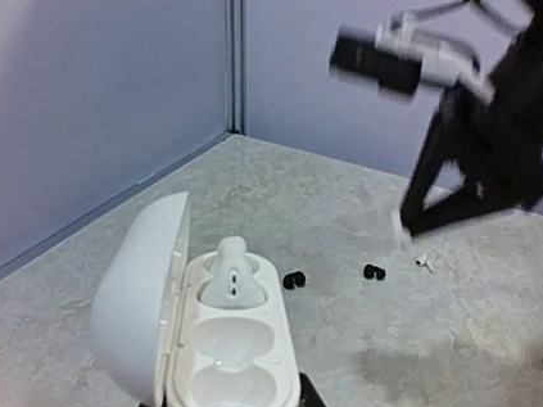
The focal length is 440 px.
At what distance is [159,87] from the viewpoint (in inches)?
27.77

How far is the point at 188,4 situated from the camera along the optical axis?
0.703 m

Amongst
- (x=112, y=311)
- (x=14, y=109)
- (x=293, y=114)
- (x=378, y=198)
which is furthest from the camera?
(x=293, y=114)

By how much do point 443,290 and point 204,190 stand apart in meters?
0.389

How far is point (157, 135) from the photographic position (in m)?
0.736

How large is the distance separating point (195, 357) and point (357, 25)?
75.5 cm

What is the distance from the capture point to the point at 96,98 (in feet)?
1.932

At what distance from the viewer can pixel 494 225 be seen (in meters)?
0.626

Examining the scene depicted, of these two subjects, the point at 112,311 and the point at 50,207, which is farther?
the point at 50,207

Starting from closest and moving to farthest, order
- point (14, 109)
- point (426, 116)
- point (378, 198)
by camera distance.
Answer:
point (14, 109)
point (378, 198)
point (426, 116)

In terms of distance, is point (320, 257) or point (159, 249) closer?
point (159, 249)

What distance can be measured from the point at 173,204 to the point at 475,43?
704mm

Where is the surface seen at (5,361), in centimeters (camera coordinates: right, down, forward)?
(-26.9, 17.0, 37.4)

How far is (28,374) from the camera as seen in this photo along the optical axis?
1.203ft

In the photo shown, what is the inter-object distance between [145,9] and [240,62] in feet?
0.949

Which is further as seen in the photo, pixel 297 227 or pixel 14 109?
pixel 297 227

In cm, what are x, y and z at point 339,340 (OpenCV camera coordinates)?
(7.2, 14.3, 43.9)

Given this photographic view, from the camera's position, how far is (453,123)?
0.722 ft

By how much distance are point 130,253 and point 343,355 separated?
1.259 ft

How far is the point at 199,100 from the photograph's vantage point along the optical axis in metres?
0.819

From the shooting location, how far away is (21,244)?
0.538m

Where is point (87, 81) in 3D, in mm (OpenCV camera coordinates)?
(-259, -171, 563)

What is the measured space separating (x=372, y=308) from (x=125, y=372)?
447 mm
